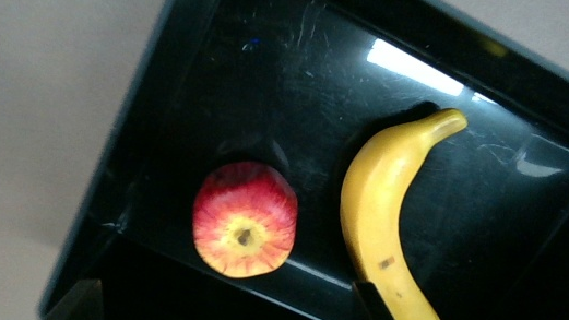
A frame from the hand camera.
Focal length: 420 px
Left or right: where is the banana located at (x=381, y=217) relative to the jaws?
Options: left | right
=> right
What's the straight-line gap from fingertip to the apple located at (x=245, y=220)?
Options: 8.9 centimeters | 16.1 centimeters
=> 8.9 centimeters
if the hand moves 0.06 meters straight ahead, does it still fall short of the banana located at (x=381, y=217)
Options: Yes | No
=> Yes
